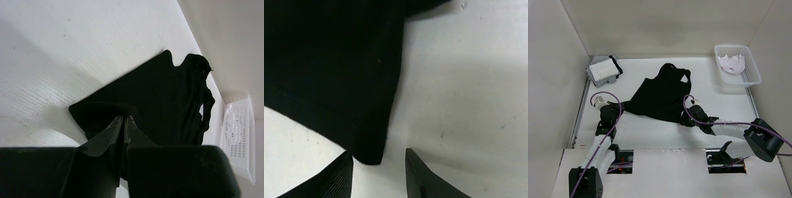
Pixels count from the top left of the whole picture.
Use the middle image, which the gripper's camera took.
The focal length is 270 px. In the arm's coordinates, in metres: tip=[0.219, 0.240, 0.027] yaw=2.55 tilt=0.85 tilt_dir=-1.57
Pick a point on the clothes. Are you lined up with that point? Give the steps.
Clothes: at (305, 37)
Going straight down, the gripper lands at: (387, 151)
Gap right in the image ≈ -0.052 m
Gap up in the image ≈ 0.066 m
Image right, in the arm's axes = (cos(yaw), sin(yaw)) = (cos(2.55), sin(2.55)) = (-0.830, 0.558)
Image up, in the arm's axes = (-sin(yaw), cos(yaw)) = (-0.558, -0.830)
Move = gap right * image right + gap up * image up = -0.052 * (-0.830, 0.558) + 0.066 * (-0.558, -0.830) = (0.006, -0.084) m
Goal = tip + move = (0.219, 0.240) + (0.006, -0.084) = (0.225, 0.156) m
Distance to move = sqrt(0.006^2 + (-0.084)^2) = 0.084 m
Lined up (within 0.02 m)? 0.084 >= 0.02, so no
